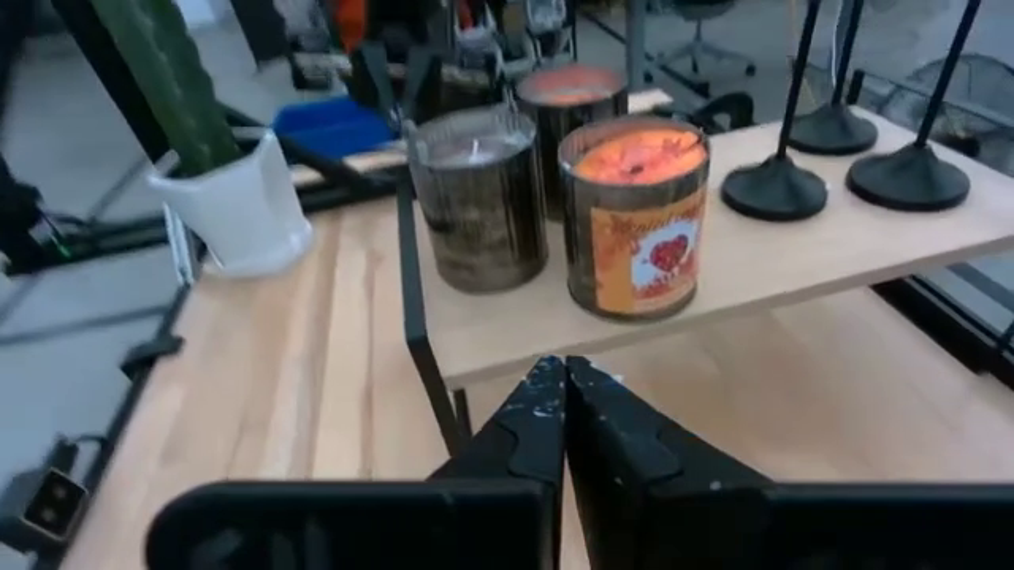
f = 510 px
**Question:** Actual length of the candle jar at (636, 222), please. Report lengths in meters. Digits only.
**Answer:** 0.115

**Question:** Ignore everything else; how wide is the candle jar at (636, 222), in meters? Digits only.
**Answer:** 0.071

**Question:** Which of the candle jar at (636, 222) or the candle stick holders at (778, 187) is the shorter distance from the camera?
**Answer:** candle jar

